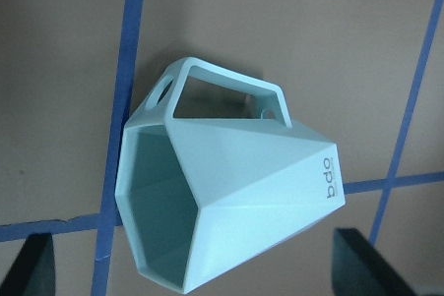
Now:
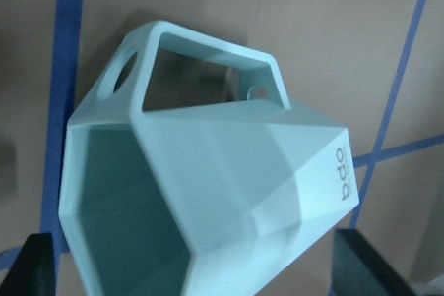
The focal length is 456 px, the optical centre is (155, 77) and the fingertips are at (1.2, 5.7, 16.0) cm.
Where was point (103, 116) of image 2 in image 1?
[147, 121]
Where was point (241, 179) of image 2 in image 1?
[241, 168]
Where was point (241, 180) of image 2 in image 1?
[241, 169]
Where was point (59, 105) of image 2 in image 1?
[119, 114]
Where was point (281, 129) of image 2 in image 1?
[278, 139]
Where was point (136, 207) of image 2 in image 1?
[170, 194]
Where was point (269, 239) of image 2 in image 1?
[260, 213]
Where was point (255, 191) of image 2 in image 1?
[250, 177]
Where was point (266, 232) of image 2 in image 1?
[257, 207]
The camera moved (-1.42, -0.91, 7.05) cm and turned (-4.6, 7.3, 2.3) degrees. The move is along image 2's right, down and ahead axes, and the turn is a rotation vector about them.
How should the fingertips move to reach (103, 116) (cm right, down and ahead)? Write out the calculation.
Match in image 1: (147, 121)
Lens distortion: small
Without the rotation = (147, 121) rotated by (4.6, -7.3, -2.3) degrees = (90, 86)
Parallax in y = 86 − 116 = -30 px
Pixels from centre = 86 − 77 = 9 px
Depth = (focal length × move down − pixels from centre × move ahead) / parallax = (456 × (-0.91) − 9 × 7.05) / (-30) = (-414.96 − 63.45) / (-30) = -478.41 / (-30) = 15.9 cm
Right of the camera = (x − centre x) × depth / focal length = (103 − 155) × 15.9 / 456 = -1.8 cm
Down from the camera = (y − centre y) × depth / focal length = (116 − 77) × 15.9 / 456 = 1.4 cm
Offset = (right, down, depth) − fingertips = (-1.8, 1.4, 15.9) − (1.2, 5.7, 16.0) = (-3.0, -4.3, -0.1) cm
Would closing now pinch that exact spot? no
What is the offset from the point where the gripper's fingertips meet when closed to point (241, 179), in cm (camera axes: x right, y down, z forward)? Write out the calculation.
Match in image 1: (241, 168)
Lens distortion: small
Without the rotation = (241, 168) rotated by (4.6, -7.3, -2.3) degrees = (184, 127)
Parallax in x = 184 − 241 = -57 px
Pixels from centre = 184 − 155 = 29 px
Depth = (focal length × move right − pixels from centre × move ahead) / parallax = (456 × (-1.42) − 29 × 7.05) / (-57) = (-647.52 − 204.45) / (-57) = -851.97 / (-57) = 14.9 cm
Right of the camera = (x − centre x) × depth / focal length = (241 − 155) × 14.9 / 456 = 2.8 cm
Down from the camera = (y − centre y) × depth / focal length = (179 − 77) × 14.9 / 456 = 3.3 cm
Offset = (right, down, depth) − fingertips = (2.8, 3.3, 14.9) − (1.2, 5.7, 16.0) = (1.6, -2.4, -1.1) cm
Would closing now pinch that exact spot? no
